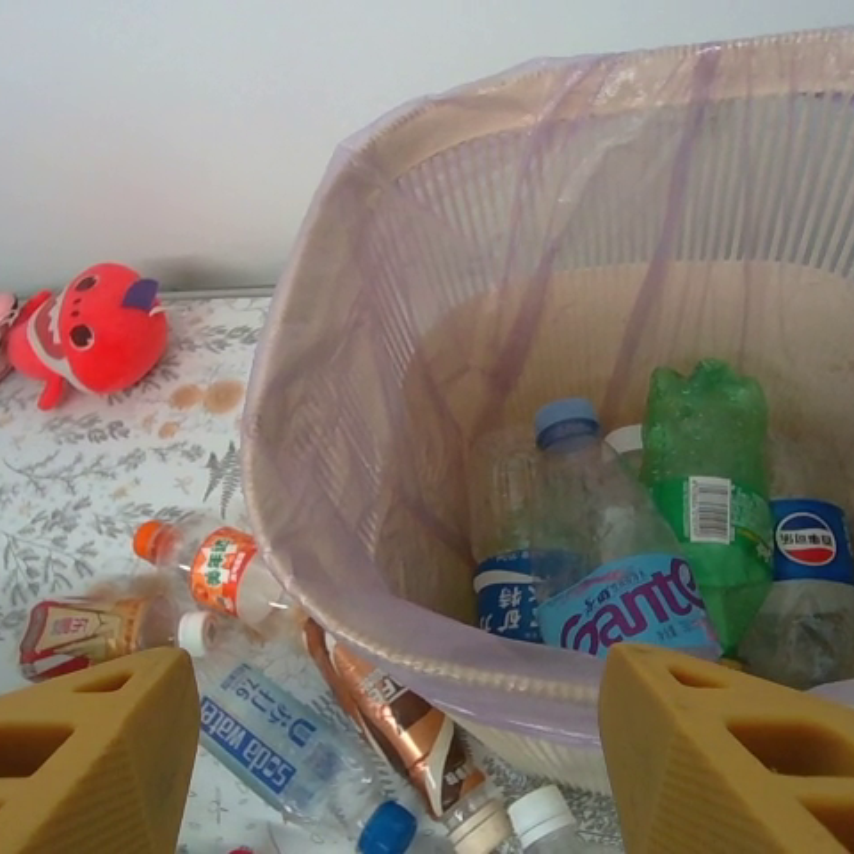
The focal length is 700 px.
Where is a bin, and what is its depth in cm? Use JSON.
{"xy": [561, 226], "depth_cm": 33.0}
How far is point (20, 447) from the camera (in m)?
0.680
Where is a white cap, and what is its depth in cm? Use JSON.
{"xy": [541, 813], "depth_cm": 35.7}
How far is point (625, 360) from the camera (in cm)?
38.8
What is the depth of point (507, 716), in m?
0.166
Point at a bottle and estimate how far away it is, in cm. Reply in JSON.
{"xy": [707, 418], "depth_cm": 33.7}
